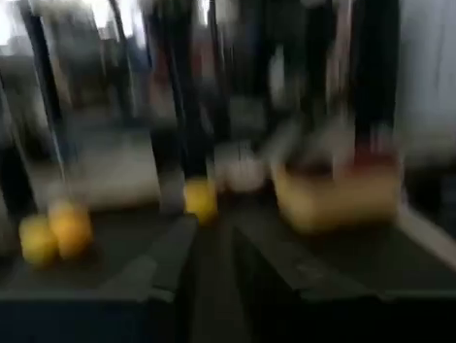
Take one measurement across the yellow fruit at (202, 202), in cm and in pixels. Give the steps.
Physical span ≈ 6.3 cm
Edge pixels: (185, 202), (216, 202)
Apparent span = 216 - 185 = 31 px
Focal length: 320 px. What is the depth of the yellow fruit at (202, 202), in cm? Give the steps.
Distance from the camera = focal length * physical span / apparent span = 320 * 6.3 / 31 = 65.0 cm
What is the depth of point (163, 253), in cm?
7.5
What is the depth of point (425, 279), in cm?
39.2
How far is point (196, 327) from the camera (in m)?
0.371
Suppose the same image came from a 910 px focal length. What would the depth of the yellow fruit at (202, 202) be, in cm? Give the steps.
Distance from the camera = focal length * physical span / apparent span = 910 * 6.3 / 31 = 184.9 cm
